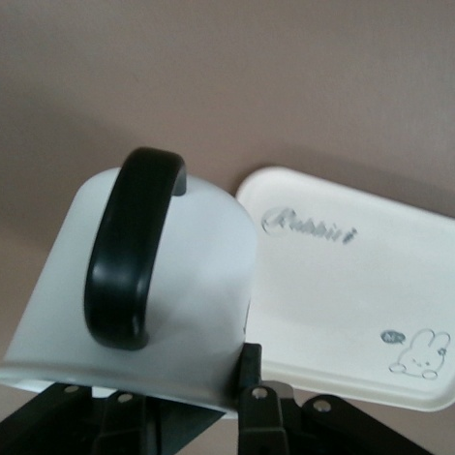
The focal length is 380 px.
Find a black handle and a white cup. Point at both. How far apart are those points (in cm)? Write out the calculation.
Black handle: pixel (129, 252), depth ~ 9.3 cm
White cup: pixel (138, 290), depth ~ 9.3 cm
Gap across the image ~ 1.0 cm
Depth gap = 9.3 - 9.3 = 0.0 cm
Total distance = sqrt(gap across the image**2 + depth gap**2) = sqrt(1.0**2 + 0.0**2) = 1.0 cm
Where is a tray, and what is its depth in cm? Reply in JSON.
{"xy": [400, 281], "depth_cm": 36.7}
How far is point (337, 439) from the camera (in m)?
0.100
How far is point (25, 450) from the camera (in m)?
0.090
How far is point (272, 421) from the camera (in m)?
0.099
